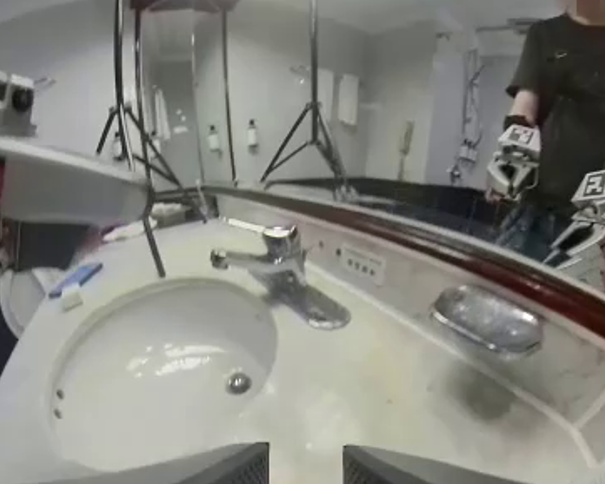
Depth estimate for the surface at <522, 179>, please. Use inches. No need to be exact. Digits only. 17
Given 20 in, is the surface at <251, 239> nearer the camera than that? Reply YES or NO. NO.
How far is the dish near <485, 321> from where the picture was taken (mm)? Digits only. 197
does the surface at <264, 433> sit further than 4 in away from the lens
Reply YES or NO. YES.
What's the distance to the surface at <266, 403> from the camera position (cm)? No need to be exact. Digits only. 21
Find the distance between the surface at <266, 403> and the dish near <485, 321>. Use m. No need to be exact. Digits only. 0.23
